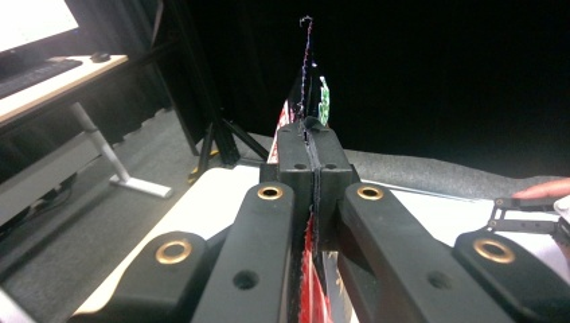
1. Looking at this photo, what's the depth of the keyboard at column 32, row 74 (meters)? Leave out the unit.
1.21
2. How far is point column 468, row 78 from me, looking through this camera (meters)? Leave out the unit.
0.74
3. What is the distance between the camera and point column 97, row 170 (meters)? Leave out the unit.
2.06
4. How far is point column 46, row 45 from me, looking through this camera (meters)? Leave out the unit.
1.63
5. Compute the depth of point column 92, row 117 in camera coordinates. (Unit: meters) Leave out the unit.
2.07
6. distance from point column 92, row 117 to the keyboard at column 32, row 74 (meters)? Leave out the unit.
0.92
